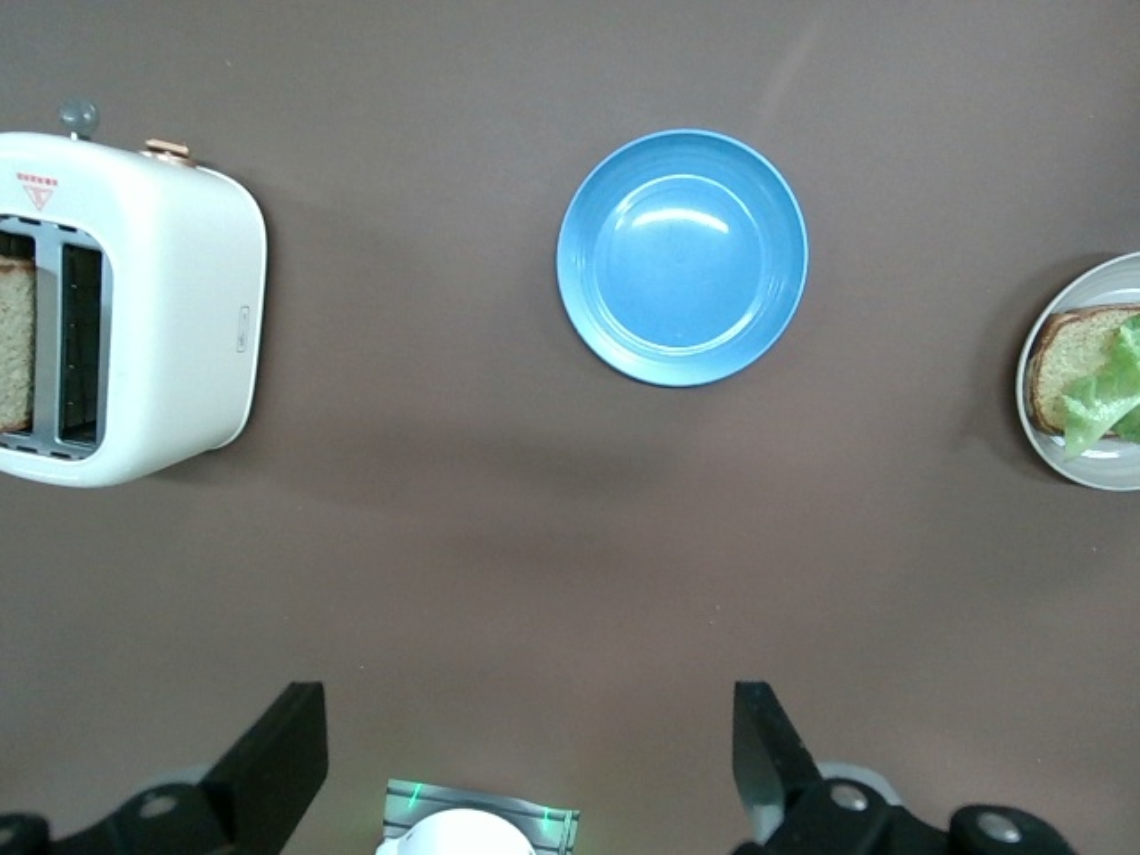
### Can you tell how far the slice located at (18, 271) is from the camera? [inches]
17 in

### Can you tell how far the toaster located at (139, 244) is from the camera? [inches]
17 in

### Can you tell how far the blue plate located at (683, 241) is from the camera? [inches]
22 in

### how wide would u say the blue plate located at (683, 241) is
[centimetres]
20 cm

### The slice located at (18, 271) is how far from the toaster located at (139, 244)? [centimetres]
8 cm

